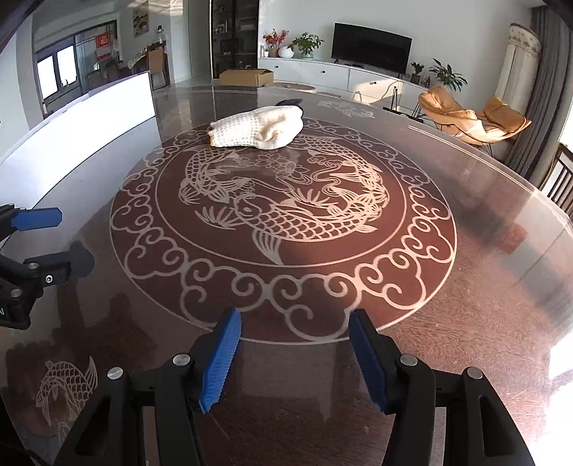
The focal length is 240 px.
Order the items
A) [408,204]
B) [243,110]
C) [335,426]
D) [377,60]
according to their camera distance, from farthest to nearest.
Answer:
[377,60] > [243,110] > [408,204] > [335,426]

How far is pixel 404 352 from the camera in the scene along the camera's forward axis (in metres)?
0.11

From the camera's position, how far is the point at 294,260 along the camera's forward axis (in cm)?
15.1

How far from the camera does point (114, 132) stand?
1.062ft

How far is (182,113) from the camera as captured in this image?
14.57 inches

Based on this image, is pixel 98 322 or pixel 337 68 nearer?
pixel 98 322

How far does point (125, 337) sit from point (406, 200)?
0.25m

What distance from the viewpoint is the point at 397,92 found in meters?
1.98

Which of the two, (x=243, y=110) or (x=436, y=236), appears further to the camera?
(x=243, y=110)

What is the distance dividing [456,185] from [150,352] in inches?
13.40

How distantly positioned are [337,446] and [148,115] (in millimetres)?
552

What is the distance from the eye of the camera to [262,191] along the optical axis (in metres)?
0.20

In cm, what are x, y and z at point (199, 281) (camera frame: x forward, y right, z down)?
(13.7, -5.4, 2.9)

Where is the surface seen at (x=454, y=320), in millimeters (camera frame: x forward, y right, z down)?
(119, 110, 55)

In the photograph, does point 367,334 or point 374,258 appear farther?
point 374,258

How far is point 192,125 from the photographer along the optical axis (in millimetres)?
319

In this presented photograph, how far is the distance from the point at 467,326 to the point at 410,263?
2.48 inches

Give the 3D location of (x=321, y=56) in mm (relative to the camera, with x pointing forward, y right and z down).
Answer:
(2250, 403, -2129)

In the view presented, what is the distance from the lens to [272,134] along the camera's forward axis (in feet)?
0.78

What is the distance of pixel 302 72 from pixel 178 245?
2918 mm

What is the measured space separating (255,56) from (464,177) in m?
3.23

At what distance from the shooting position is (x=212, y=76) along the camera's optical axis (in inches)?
114.40

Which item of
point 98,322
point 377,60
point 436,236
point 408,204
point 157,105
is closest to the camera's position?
point 98,322
